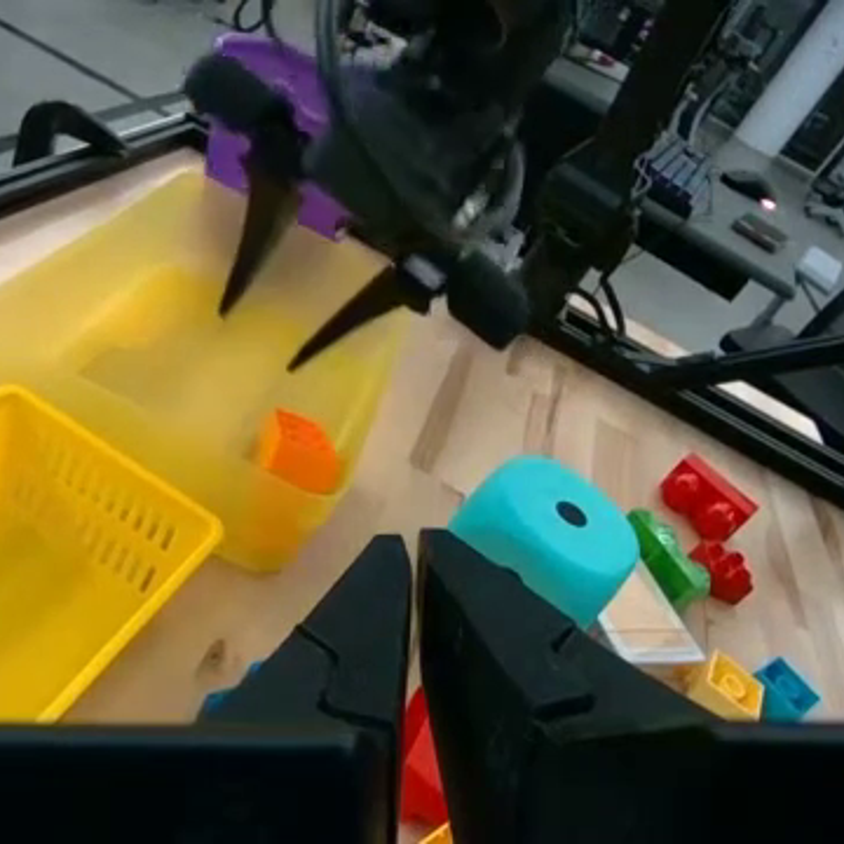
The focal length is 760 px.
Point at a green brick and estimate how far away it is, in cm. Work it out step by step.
Location: (681, 575)
Edge pixels: (635, 512), (696, 598)
Apparent size = √((696 - 635)² + (598 - 512)²) = 105 px
Actual size ≈ 6.3 cm
Depth = focal length · actual size / apparent size = 760 · 6.3 / 105 = 45.6 cm
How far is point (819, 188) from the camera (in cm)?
432.6
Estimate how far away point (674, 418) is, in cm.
71.4
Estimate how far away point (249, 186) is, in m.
0.348
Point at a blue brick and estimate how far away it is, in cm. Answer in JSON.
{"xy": [791, 695], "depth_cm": 43.1}
